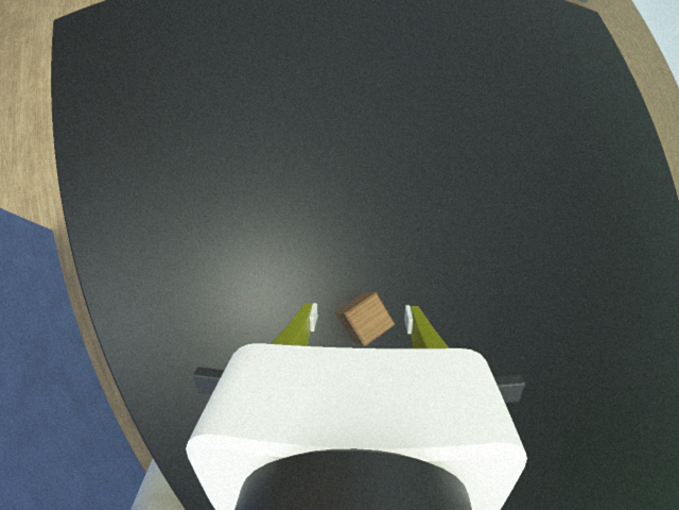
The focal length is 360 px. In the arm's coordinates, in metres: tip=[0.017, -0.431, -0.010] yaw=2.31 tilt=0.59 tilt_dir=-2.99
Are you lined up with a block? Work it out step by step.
Block: at (364, 318)
Where the gripper would land: (319, 306)
Gap right in the image ≈ 0.026 m
Gap up in the image ≈ -0.007 m
Image right, in the arm's axes = (cos(yaw), sin(yaw)) = (cos(2.31), sin(2.31)) = (-0.674, 0.739)
Image up, in the arm's axes = (-sin(yaw), cos(yaw)) = (-0.739, -0.674)
Move = gap right · image right + gap up · image up = 0.026 · (-0.674, 0.739) + (-0.007) · (-0.739, -0.674) = (-0.012, 0.024) m
Target = tip + move = (0.017, -0.431) + (-0.012, 0.024) = (0.005, -0.407) m
Distance to move = √((-0.012)² + 0.024²) = 0.027 m
Lined up (within 0.02 m)? 0.027 ≥ 0.02, so no
